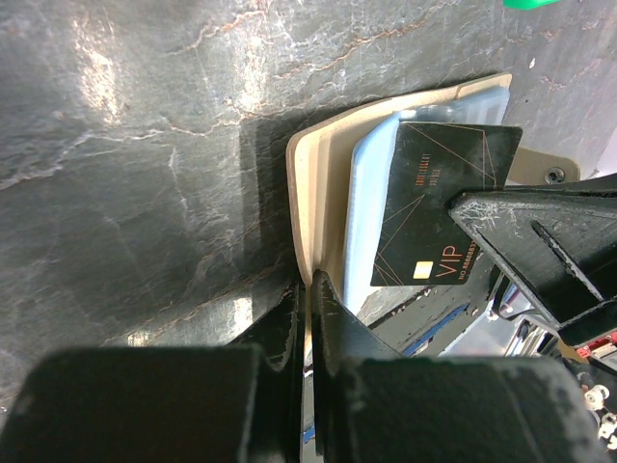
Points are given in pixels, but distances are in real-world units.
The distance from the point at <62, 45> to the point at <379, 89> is 10 centimeters.
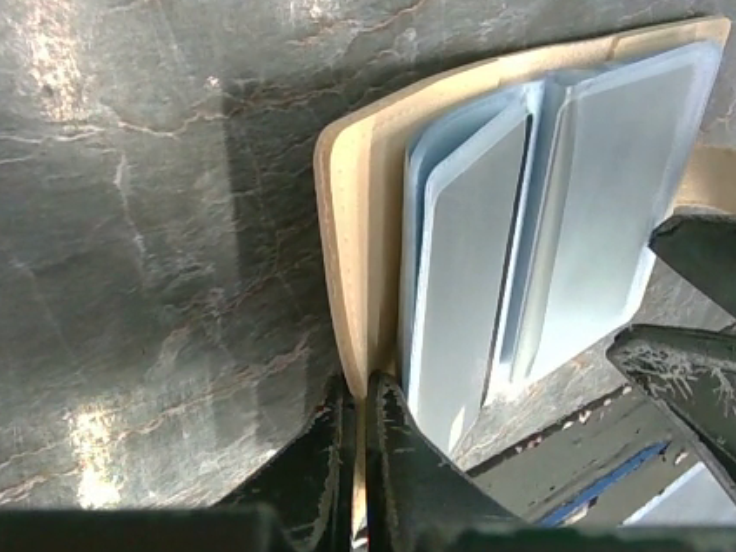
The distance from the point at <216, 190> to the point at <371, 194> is 3 centimeters.
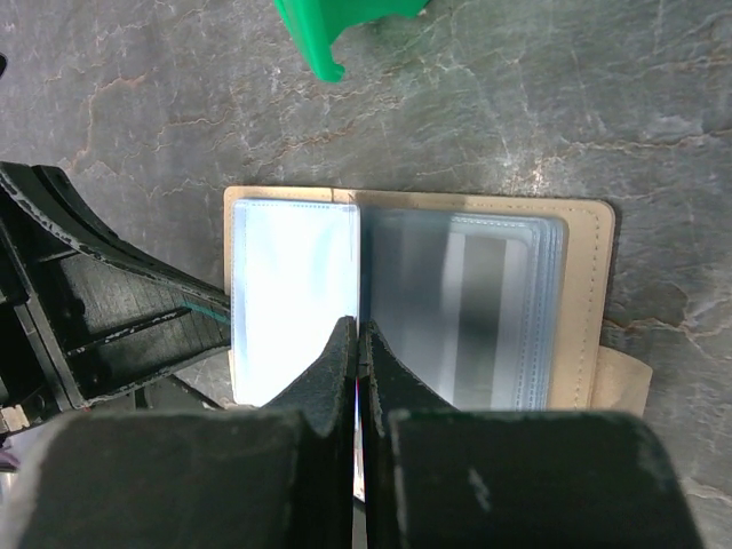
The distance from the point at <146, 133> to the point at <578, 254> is 25 centimeters.
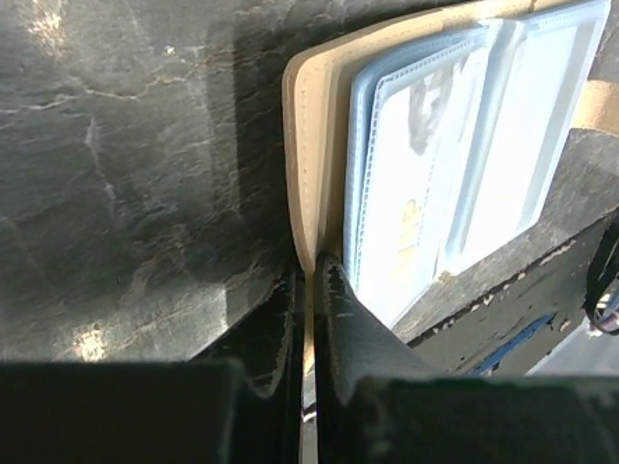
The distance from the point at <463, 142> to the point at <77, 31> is 12 centimeters.
